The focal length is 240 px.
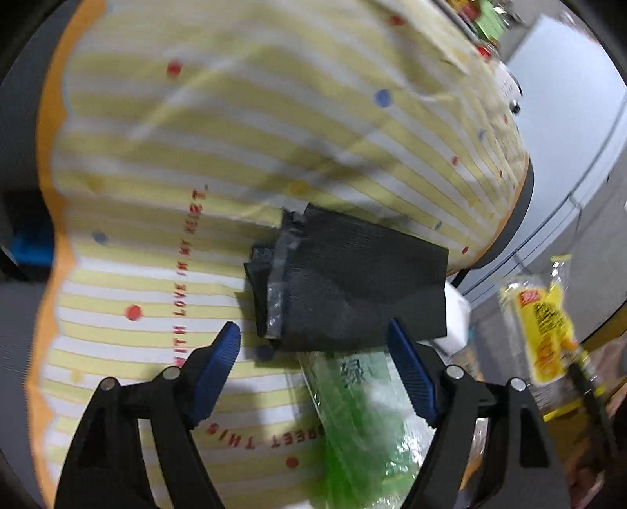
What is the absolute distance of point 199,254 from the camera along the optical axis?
204 millimetres

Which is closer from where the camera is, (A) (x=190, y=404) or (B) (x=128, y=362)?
(A) (x=190, y=404)

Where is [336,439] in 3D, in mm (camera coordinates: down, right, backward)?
(107, 14, -119)

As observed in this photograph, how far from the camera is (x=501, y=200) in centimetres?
28.2

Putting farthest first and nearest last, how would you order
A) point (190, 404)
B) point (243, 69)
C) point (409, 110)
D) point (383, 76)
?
point (409, 110) → point (383, 76) → point (243, 69) → point (190, 404)

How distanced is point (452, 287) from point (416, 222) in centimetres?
16.3

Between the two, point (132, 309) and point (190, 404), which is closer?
point (190, 404)

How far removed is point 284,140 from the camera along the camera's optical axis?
0.474 feet

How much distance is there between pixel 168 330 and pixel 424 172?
0.843 ft

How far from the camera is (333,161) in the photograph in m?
0.165

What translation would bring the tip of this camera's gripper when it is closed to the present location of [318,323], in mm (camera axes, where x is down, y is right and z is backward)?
(-2, 3, 2)

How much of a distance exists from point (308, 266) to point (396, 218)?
0.135 meters

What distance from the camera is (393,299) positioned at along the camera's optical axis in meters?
0.159

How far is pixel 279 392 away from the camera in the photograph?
169 millimetres

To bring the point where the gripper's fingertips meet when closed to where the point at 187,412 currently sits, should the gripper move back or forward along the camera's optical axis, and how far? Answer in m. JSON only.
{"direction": "back", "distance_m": 0.072}

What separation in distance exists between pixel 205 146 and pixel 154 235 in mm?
90

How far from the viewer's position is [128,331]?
144 mm

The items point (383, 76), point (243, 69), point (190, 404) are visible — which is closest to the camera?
point (190, 404)

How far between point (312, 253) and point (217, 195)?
0.087 m

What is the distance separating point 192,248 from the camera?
0.640 ft

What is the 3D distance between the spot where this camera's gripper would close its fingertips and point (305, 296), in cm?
1.9

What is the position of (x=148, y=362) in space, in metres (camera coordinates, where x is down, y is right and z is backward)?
(0.073, -0.123, -0.138)

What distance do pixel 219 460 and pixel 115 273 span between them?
17.6cm

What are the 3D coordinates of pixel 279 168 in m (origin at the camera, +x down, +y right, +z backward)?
(-0.067, -0.023, -0.159)

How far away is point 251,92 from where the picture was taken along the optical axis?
115 mm

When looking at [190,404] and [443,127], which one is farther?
[443,127]

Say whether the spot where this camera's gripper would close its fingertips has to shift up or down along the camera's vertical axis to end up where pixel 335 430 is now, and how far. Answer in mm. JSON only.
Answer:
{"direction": "down", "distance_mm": 67}
